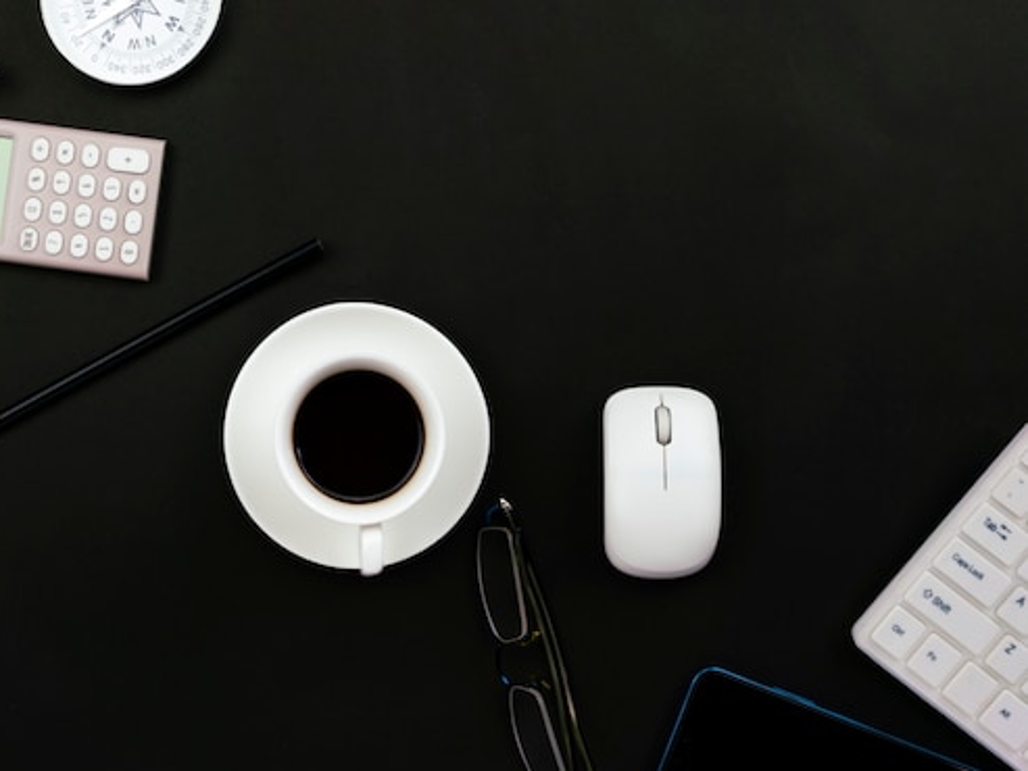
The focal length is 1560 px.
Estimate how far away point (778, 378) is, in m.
0.716
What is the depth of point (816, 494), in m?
0.716
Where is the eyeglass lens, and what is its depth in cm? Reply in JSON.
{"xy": [539, 742], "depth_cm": 71.7}
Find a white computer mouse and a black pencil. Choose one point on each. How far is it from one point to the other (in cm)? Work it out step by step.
White computer mouse: pixel (659, 480), depth ≈ 68.1 cm
Black pencil: pixel (142, 340), depth ≈ 71.9 cm
Gap across the image ≈ 24.0 cm
Depth gap = 71.9 − 68.1 = 3.8 cm
Total distance = √(gap across the image² + depth gap²) = √(24.0² + 3.8²) = 24.3 cm
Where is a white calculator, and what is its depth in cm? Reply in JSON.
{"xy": [44, 194], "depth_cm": 72.1}
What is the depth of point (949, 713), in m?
0.694
